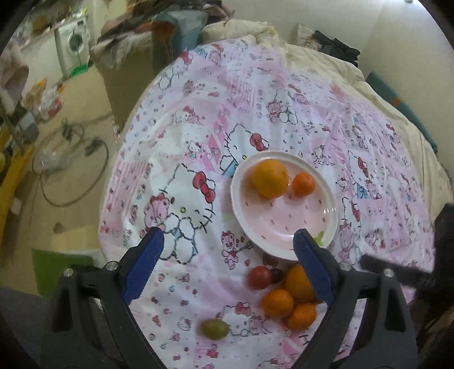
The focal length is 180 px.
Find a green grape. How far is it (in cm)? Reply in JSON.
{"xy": [214, 328], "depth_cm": 14.7}
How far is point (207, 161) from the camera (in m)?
0.275
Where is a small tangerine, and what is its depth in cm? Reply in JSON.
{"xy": [303, 184], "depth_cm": 28.3}
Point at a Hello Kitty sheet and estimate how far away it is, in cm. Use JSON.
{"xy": [198, 142], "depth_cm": 28.7}
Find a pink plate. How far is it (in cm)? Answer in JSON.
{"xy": [283, 216], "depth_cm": 27.7}
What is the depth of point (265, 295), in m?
0.200
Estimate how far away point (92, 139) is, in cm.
82.3
